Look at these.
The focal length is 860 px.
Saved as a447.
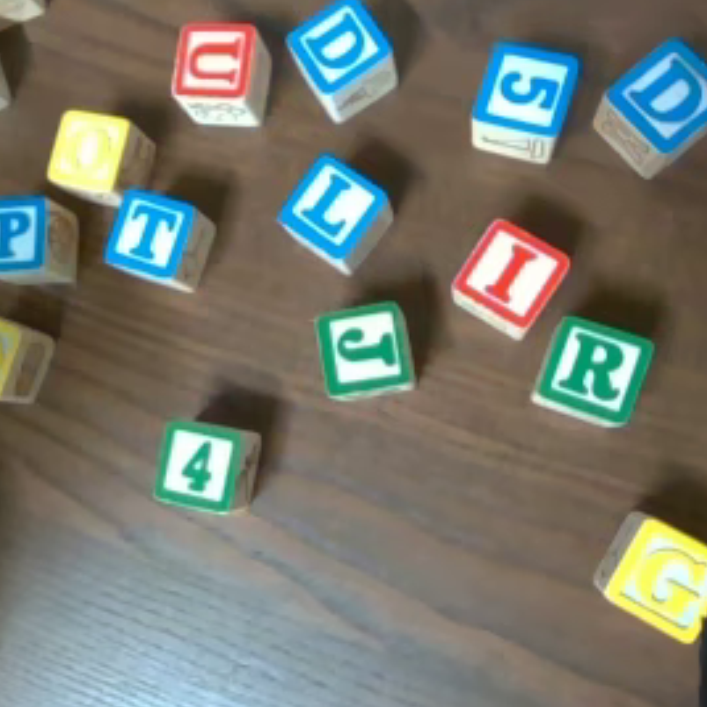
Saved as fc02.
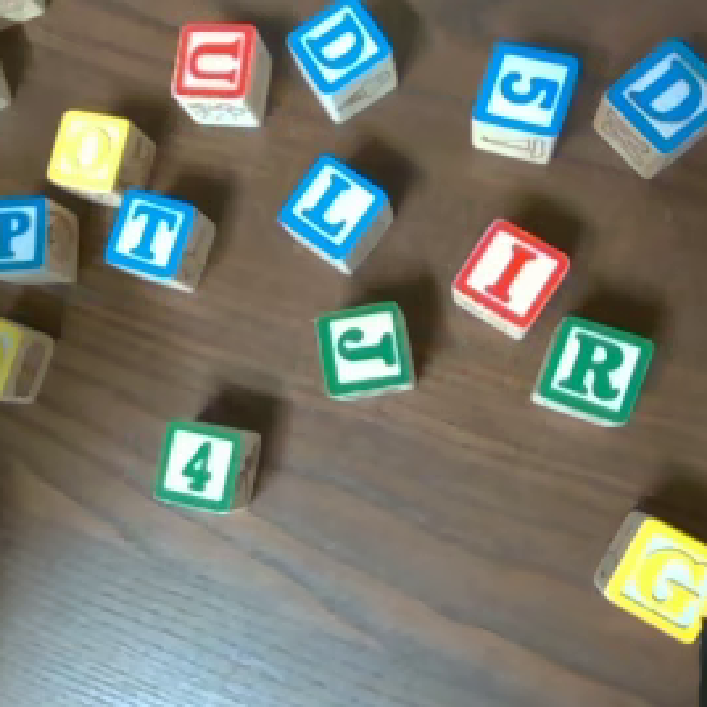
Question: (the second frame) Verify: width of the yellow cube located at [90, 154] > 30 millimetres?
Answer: yes

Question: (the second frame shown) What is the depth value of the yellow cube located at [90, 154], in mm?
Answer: 340 millimetres

